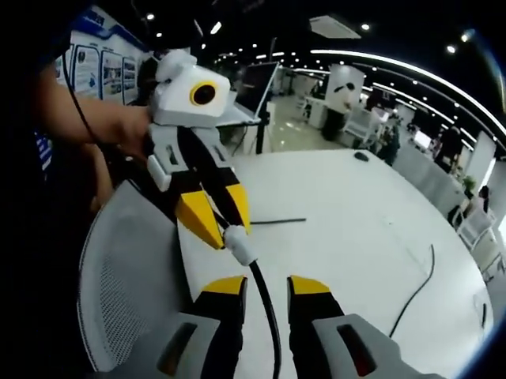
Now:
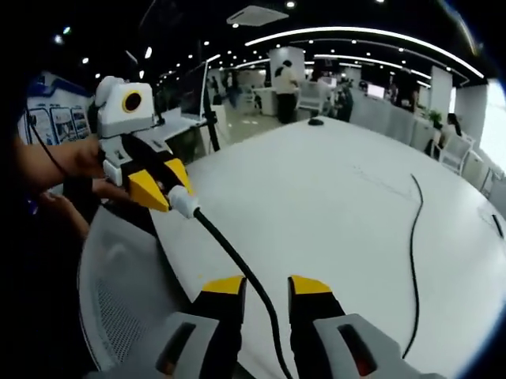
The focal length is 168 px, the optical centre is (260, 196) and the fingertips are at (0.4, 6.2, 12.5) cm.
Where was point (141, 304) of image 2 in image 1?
[143, 292]
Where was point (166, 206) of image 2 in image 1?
[219, 245]
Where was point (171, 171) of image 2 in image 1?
[232, 201]
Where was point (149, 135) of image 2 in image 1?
[212, 138]
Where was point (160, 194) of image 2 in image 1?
[218, 229]
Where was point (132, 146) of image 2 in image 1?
[190, 149]
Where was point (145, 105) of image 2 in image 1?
[217, 102]
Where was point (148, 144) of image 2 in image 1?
[210, 153]
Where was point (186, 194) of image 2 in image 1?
[245, 238]
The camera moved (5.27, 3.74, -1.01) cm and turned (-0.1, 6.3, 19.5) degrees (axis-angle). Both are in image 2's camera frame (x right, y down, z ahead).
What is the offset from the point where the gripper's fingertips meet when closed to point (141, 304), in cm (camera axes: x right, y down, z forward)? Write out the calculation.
Same point in image 1: (143, 292)
Lens distortion: too large to triangulate
Depth by eye ≈ 17.3 cm
Right of the camera ≈ -19.0 cm
Down from the camera ≈ 17.3 cm
Offset = (right, down, depth) − fingertips = (-19.0, 17.3, 17.3) − (0.4, 6.2, 12.5) = (-19.4, 11.1, 4.8) cm
If I closed now, would that point be between the fingertips? no
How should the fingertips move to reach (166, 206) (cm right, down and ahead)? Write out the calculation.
Same point in image 1: (219, 245)
Lens distortion: too large to triangulate
Depth by eye ≈ 13.2 cm
Right of the camera ≈ -8.3 cm
Down from the camera ≈ 0.9 cm
Offset = (right, down, depth) − fingertips = (-8.3, 0.9, 13.2) − (0.4, 6.2, 12.5) = (-8.7, -5.3, 0.7) cm
If I closed now, would that point be between the fingertips? no
